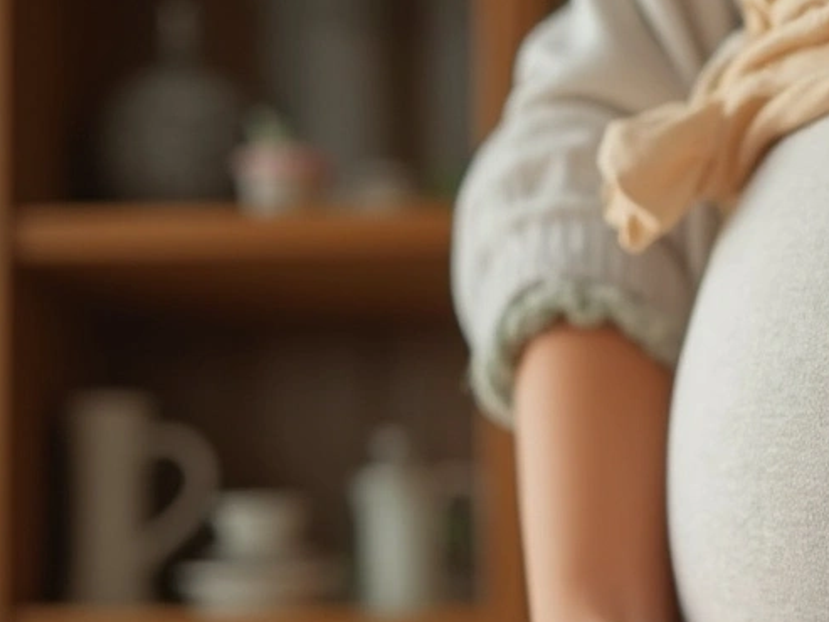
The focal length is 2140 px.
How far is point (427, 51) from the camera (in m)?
1.980
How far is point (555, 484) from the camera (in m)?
0.868
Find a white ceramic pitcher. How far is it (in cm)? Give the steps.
Pixel: (126, 493)
Edges: (115, 606), (142, 392)
Size in pixels = sqrt((142 - 115)^2 + (606 - 392)^2) = 216 px
True size ≈ 17.9 cm
Distance = focal length * true size / size in pixels = 2140 * 17.9 / 216 = 177.3 cm
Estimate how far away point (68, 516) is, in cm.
178.8
